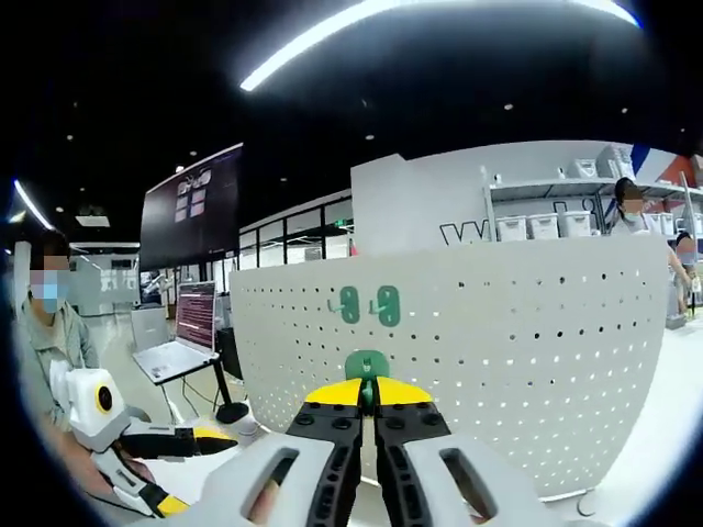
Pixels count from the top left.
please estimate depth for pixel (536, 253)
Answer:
0.170 metres
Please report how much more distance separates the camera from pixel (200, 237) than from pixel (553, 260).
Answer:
0.403 metres
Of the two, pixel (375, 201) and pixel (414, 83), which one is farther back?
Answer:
Pixel (375, 201)
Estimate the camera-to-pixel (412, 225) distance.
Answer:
2.715 metres
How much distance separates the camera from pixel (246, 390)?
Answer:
0.433 metres
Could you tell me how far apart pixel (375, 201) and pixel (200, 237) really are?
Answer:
2.515 metres
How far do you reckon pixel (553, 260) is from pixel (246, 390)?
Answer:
0.592 metres
